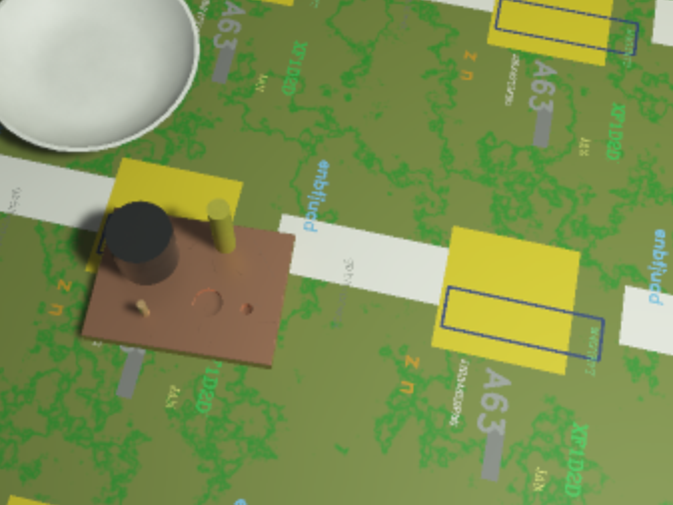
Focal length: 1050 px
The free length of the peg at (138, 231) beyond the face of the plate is 42 millimeters.
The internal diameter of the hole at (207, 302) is 19 millimeters.
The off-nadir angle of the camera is 20°.
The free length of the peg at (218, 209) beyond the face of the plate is 58 millimeters.
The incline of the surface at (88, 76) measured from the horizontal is 0°.
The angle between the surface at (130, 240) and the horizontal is 0°.
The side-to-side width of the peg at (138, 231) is 41 millimeters.
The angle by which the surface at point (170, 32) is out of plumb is 53°.
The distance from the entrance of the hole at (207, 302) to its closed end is 4 millimeters.
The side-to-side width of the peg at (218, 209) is 14 millimeters.
